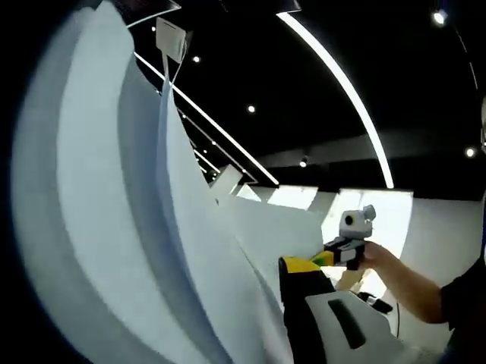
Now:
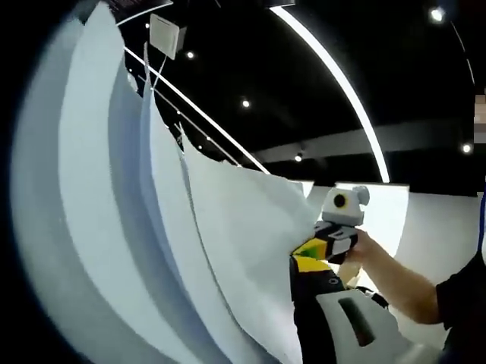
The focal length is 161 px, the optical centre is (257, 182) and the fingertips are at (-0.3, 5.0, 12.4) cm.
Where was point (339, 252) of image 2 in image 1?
[345, 260]
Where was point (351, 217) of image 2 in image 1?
[359, 232]
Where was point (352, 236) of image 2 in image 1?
[358, 246]
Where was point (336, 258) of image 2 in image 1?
[351, 266]
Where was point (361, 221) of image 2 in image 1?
[369, 234]
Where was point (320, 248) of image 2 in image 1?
[328, 258]
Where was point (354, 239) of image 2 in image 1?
[360, 249]
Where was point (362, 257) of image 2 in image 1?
[371, 263]
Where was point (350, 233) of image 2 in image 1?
[356, 245]
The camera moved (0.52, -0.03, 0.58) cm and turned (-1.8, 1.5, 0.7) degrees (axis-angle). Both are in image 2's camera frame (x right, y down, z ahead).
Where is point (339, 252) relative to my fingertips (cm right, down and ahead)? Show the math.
In image 1: (345, 260)
Lens distortion: too large to triangulate
Estimated depth ≈ 20.1 cm
Right of the camera ≈ 12.2 cm
Down from the camera ≈ 10.5 cm
Offset = (right, down, depth) - fingertips = (12.2, 10.5, 20.1) - (-0.3, 5.0, 12.4) = (12.5, 5.5, 7.7) cm
Between the fingers? no
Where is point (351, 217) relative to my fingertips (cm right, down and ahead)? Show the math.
In image 1: (359, 232)
Lens distortion: too large to triangulate
Estimated depth ≈ 24.8 cm
Right of the camera ≈ 16.9 cm
Down from the camera ≈ 6.3 cm
Offset = (right, down, depth) - fingertips = (16.9, 6.3, 24.8) - (-0.3, 5.0, 12.4) = (17.2, 1.3, 12.4) cm
Between the fingers? no
